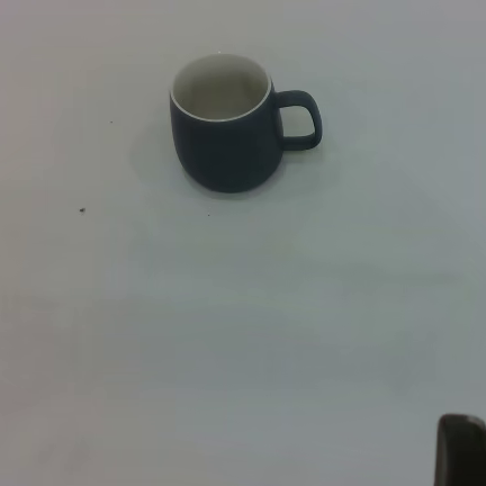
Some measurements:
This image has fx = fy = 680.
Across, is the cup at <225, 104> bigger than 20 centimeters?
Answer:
no
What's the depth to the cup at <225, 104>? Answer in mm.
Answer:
588 millimeters
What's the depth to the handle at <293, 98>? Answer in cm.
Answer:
58.2 centimeters
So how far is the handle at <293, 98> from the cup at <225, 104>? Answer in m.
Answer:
0.058 meters
